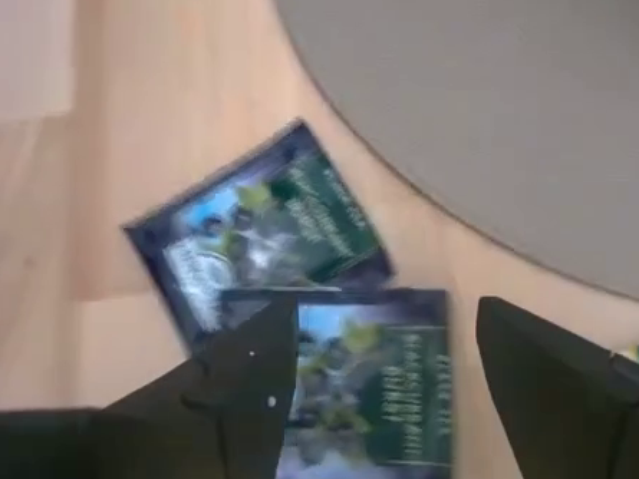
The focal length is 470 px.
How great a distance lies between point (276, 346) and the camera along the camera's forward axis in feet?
0.270

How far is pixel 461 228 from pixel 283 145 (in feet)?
0.234

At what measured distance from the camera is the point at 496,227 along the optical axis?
154 mm

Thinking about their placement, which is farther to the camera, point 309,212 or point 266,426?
point 309,212

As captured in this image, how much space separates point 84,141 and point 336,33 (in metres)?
0.109

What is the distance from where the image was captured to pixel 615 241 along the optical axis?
0.146 m

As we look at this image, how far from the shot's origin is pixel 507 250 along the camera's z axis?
15.2 cm

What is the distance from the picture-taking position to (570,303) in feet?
0.474

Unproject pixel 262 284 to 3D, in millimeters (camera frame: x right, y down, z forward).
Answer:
(-19, 15, 160)

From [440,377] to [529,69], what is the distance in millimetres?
115

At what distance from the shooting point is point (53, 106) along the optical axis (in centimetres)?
19.7

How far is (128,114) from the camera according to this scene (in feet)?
0.622

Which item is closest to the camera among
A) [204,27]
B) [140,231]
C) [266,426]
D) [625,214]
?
[266,426]

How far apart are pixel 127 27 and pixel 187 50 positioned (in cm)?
3.1

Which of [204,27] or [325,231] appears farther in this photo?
[204,27]

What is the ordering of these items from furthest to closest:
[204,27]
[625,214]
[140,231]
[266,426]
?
[204,27] → [140,231] → [625,214] → [266,426]

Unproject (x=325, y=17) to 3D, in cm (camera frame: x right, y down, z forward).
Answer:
(0.3, -8.8, 18.5)

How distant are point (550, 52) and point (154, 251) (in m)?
0.162

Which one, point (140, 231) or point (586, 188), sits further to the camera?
point (140, 231)

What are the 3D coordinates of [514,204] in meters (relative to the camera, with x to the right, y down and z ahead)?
(0.067, -0.012, 0.154)

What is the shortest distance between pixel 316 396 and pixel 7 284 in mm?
123

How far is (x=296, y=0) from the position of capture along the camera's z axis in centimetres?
18.9

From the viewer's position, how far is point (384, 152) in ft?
0.547
